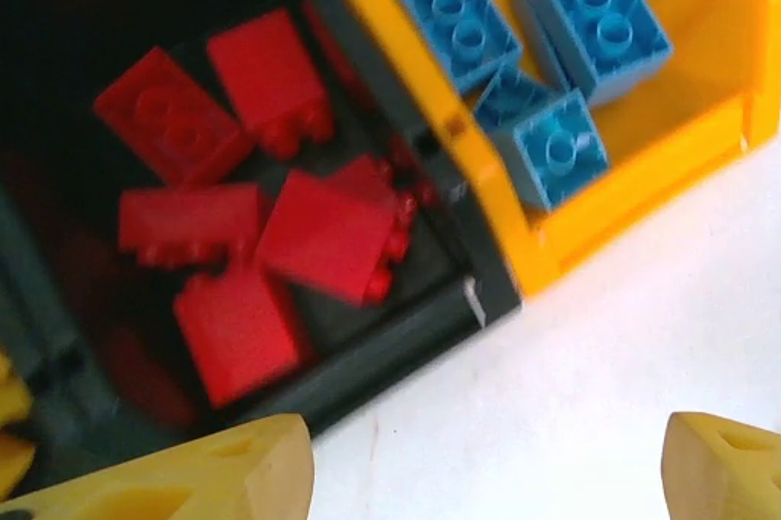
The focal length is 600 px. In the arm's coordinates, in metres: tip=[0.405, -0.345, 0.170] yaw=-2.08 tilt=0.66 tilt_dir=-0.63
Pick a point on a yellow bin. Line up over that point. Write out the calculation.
Yellow bin: pixel (765, 9)
Going straight down, the gripper lands at: (454, 385)
Gap right in the picture ≈ 0.100 m
Gap up in the picture ≈ 0.121 m
Picture right, in the arm's axes = (cos(yaw), sin(yaw)) = (cos(-2.08), sin(-2.08)) = (-0.487, -0.873)
Picture up, in the arm's axes = (-sin(yaw), cos(yaw)) = (0.873, -0.487)
Move = gap right × picture right + gap up × picture up = 0.100 × (-0.487, -0.873) + 0.121 × (0.873, -0.487) = (0.057, -0.146) m
New position = tip + move = (0.405, -0.345) + (0.057, -0.146) = (0.462, -0.491) m
Distance to move = √(0.057² + (-0.146)²) = 0.157 m
Lined up to begin with (within 0.02 m)? 0.157 ≥ 0.02, so no
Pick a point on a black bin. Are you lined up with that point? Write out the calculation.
Black bin: pixel (386, 368)
Going straight down, the gripper lands at: (454, 385)
Gap right in the picture ≈ -0.024 m
Gap up in the picture ≈ 0.008 m
Picture right, in the arm's axes = (cos(yaw), sin(yaw)) = (cos(-2.08), sin(-2.08)) = (-0.487, -0.873)
Picture up, in the arm's axes = (-sin(yaw), cos(yaw)) = (0.873, -0.487)
Move = gap right × picture right + gap up × picture up = -0.024 × (-0.487, -0.873) + 0.008 × (0.873, -0.487) = (0.019, 0.017) m
New position = tip + move = (0.405, -0.345) + (0.019, 0.017) = (0.424, -0.328) m
Distance to move = √(0.019² + 0.017²) = 0.025 m
Lined up (within 0.02 m)? 0.025 ≥ 0.02, so no
